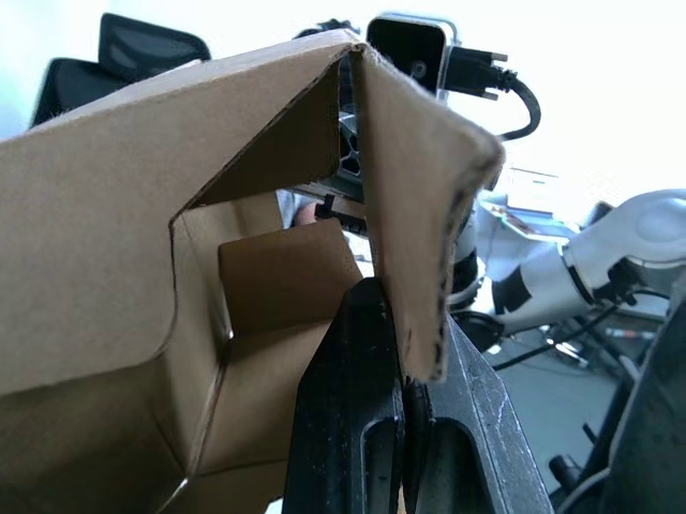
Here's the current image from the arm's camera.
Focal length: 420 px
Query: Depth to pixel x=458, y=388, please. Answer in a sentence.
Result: Pixel x=458, y=388 appears at a camera distance of 6.5 centimeters.
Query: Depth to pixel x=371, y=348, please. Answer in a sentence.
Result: Pixel x=371, y=348 appears at a camera distance of 7.0 centimeters.
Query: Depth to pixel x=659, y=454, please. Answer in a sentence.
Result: Pixel x=659, y=454 appears at a camera distance of 27.9 centimeters.
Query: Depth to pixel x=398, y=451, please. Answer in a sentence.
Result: Pixel x=398, y=451 appears at a camera distance of 6.1 centimeters.
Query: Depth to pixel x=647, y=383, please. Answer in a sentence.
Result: Pixel x=647, y=383 appears at a camera distance of 28.7 centimeters.
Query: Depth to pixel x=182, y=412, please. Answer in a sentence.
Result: Pixel x=182, y=412 appears at a camera distance of 10.2 centimeters.
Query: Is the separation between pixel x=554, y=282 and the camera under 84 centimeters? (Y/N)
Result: Y
